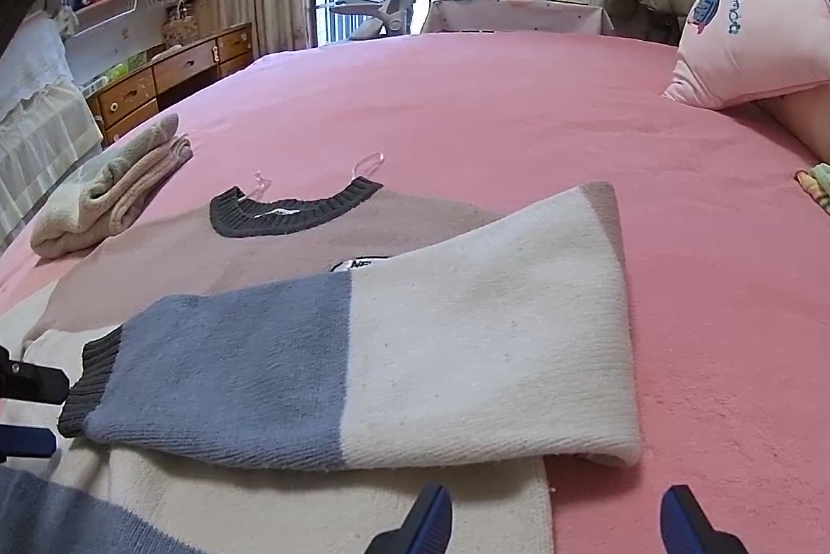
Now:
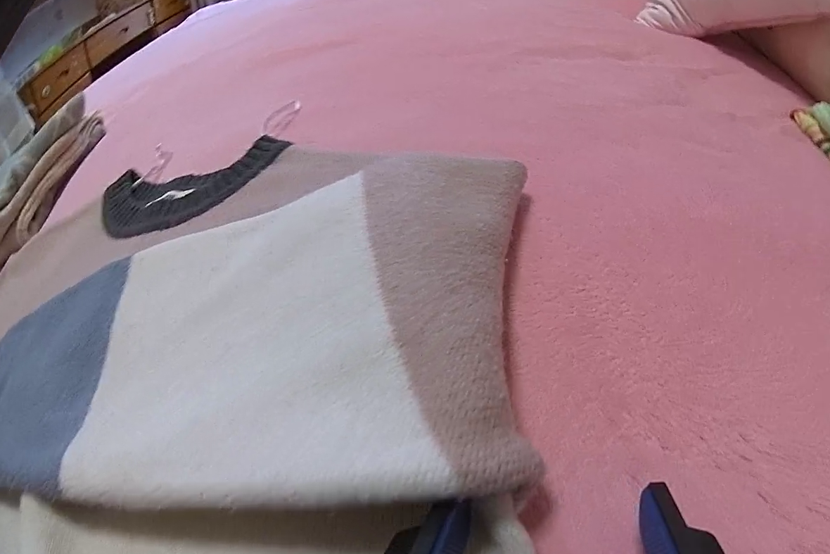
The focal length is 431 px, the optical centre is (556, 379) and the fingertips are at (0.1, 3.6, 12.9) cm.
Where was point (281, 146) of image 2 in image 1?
[375, 186]
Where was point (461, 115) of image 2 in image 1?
[514, 176]
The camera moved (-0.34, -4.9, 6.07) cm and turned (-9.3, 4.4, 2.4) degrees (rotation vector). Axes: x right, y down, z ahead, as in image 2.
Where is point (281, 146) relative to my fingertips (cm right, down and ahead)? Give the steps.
Same point in image 1: (375, 186)
Lens distortion: too large to triangulate
Depth by eye ~ 19.9 cm
Right of the camera ~ -17.1 cm
Down from the camera ~ -14.5 cm
Offset = (right, down, depth) - fingertips = (-17.1, -14.5, 19.9) - (0.1, 3.6, 12.9) = (-17.2, -18.1, 7.0) cm
Between the fingers? no
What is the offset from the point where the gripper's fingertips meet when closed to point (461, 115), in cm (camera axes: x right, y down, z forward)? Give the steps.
Same point in image 1: (514, 176)
Lens distortion: too large to triangulate
Depth by eye ~ 24.8 cm
Right of the camera ~ -6.5 cm
Down from the camera ~ -17.9 cm
Offset = (right, down, depth) - fingertips = (-6.5, -17.9, 24.8) - (0.1, 3.6, 12.9) = (-6.6, -21.5, 11.9) cm
Between the fingers? no
